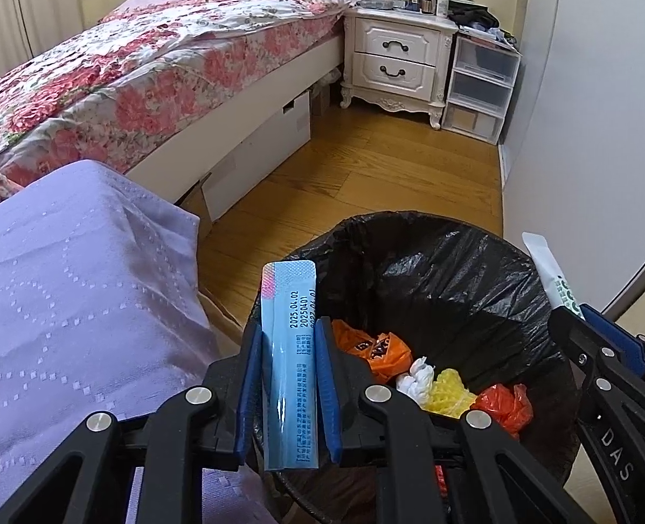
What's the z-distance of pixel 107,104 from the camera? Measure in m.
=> About 0.466 metres from the camera.
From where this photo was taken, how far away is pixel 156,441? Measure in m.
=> Somewhere near 0.057 metres.
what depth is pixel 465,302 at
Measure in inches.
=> The camera is 11.0 inches from pixel 465,302.
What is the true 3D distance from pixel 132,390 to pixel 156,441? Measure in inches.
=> I get 2.8 inches.
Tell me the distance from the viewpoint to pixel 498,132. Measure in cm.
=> It's 141.9 centimetres away.
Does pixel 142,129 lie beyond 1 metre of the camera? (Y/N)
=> N
